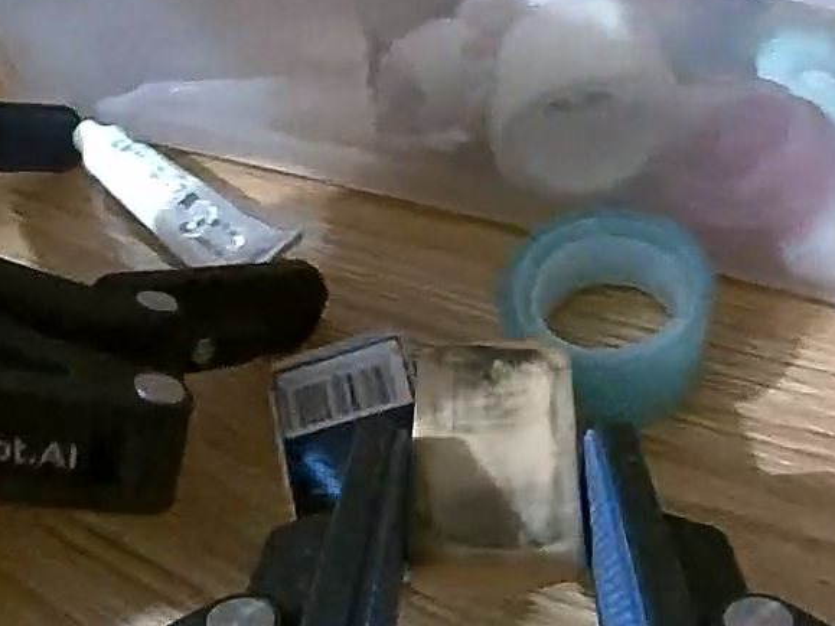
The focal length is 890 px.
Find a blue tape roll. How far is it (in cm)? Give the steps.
Position in the image: (571, 256)
Opposite edges: (501, 318), (708, 318)
Apparent size = 708 - 501 = 207 px
True size ~ 3.7 cm
Depth = focal length * true size / apparent size = 890 * 3.7 / 207 = 15.9 cm
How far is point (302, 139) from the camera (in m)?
0.198
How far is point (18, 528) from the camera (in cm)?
15.7
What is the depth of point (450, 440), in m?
0.124
